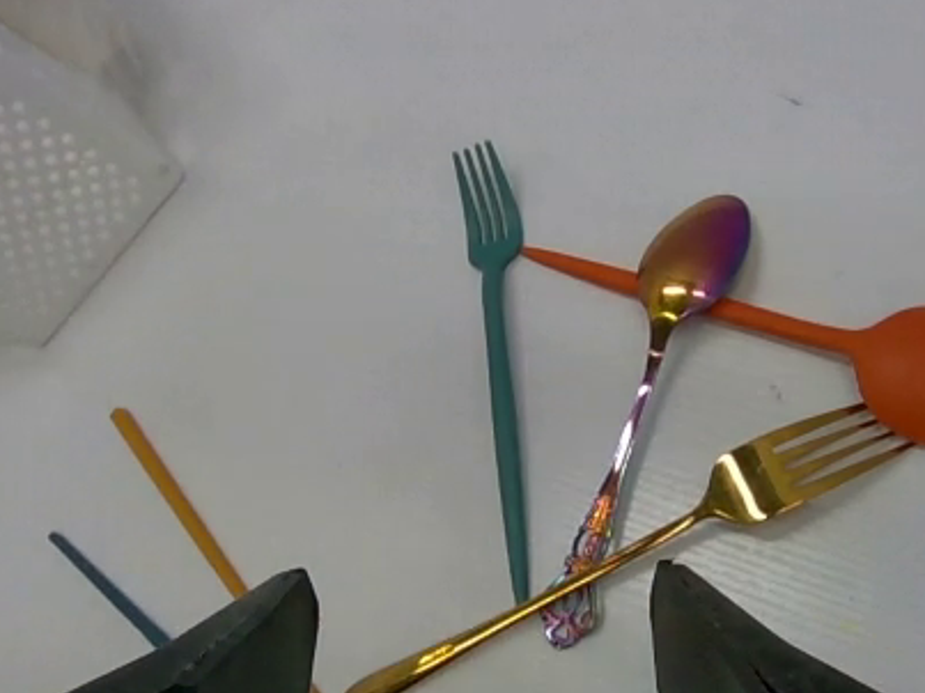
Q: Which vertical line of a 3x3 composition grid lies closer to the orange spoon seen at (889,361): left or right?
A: right
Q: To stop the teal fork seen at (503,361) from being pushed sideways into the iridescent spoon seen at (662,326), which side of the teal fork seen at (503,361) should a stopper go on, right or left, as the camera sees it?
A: right
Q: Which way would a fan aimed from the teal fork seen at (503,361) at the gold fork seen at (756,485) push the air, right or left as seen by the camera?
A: right
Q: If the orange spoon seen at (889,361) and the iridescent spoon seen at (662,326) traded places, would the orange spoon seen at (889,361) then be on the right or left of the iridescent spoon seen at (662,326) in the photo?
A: left
